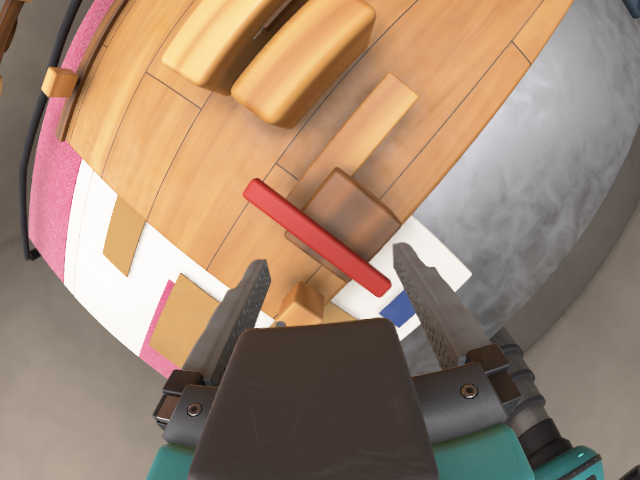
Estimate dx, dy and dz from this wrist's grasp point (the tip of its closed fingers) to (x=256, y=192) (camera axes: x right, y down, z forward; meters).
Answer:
(-0.060, -0.055, 0.046)

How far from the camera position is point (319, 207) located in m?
0.229

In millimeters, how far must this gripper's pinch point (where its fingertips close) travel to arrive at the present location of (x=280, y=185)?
162

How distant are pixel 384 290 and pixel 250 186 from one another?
0.499 ft

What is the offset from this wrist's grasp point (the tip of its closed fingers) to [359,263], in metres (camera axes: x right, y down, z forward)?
(0.028, 0.006, 0.062)

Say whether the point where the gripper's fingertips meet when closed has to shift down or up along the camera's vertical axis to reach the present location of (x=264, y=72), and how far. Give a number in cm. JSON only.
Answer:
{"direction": "up", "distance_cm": 14.8}

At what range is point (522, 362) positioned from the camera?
1.627 feet

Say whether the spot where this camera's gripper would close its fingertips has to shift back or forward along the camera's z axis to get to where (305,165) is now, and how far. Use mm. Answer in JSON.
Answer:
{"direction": "forward", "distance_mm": 121}

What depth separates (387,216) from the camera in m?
0.227

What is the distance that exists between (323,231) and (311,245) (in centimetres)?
1.6

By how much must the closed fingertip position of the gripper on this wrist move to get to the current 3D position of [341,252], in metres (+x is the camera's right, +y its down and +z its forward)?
(0.012, -0.004, 0.059)

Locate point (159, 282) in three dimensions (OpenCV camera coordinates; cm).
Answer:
(-30.0, 7.9, 42.4)

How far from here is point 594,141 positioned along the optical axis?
274mm

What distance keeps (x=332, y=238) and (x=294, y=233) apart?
3.3cm

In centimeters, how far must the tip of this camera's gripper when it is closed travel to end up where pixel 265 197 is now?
8.6

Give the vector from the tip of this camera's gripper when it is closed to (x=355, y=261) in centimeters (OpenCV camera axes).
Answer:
(2.4, 0.4, 6.1)

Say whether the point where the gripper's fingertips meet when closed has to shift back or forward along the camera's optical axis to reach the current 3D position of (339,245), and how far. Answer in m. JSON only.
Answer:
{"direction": "forward", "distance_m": 0.058}

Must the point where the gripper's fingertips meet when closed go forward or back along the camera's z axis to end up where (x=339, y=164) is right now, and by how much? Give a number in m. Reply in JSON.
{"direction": "forward", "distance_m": 0.082}

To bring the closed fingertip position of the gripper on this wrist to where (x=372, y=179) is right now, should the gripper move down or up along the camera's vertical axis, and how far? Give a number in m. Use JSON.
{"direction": "up", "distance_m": 0.084}

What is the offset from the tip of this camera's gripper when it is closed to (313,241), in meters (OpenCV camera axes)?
(-0.012, -0.014, 0.057)
